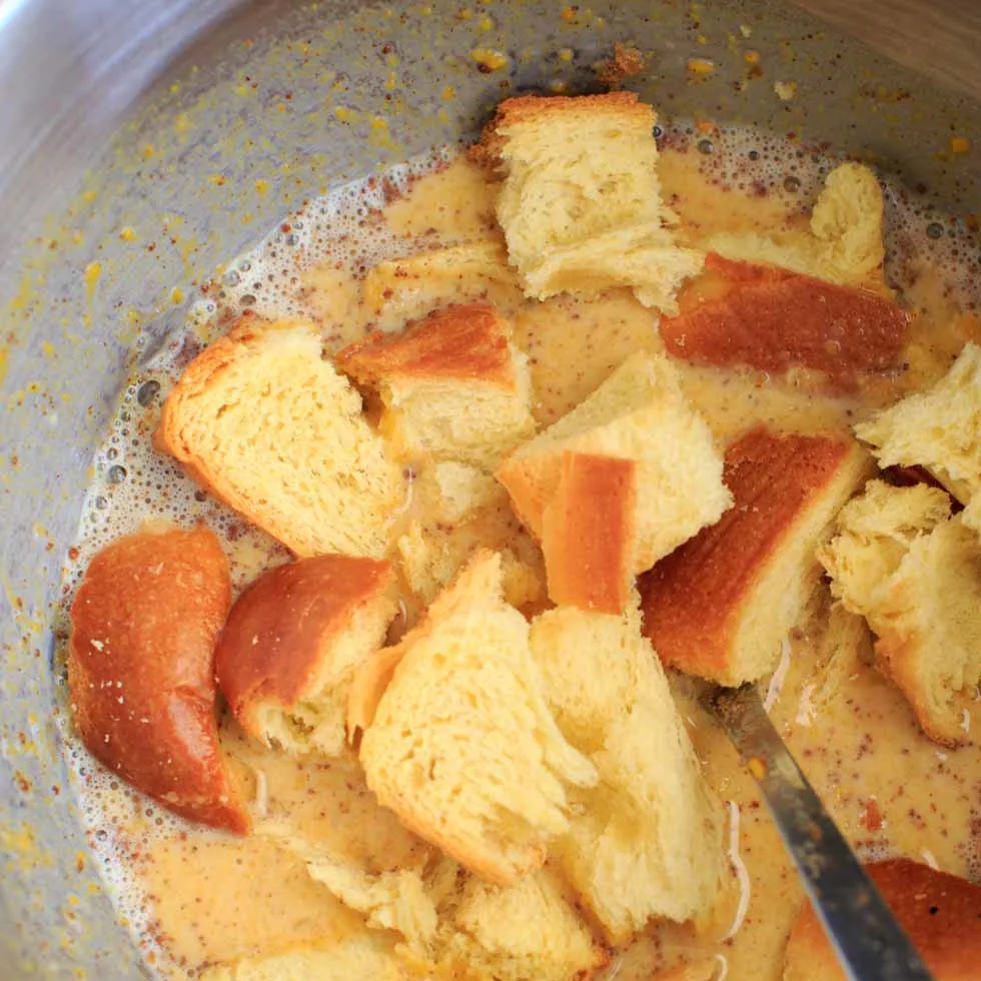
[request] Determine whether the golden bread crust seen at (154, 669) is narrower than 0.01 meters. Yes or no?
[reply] No
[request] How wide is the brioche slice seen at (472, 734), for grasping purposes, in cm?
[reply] Approximately 3.4 centimeters.
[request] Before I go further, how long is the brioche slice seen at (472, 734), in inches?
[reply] Around 2.1 inches long.
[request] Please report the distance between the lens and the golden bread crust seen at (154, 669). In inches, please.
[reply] Maybe 13.3 inches.
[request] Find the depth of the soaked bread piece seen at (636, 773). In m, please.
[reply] About 0.331 meters.
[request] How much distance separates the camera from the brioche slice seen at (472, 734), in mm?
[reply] About 329 millimeters.
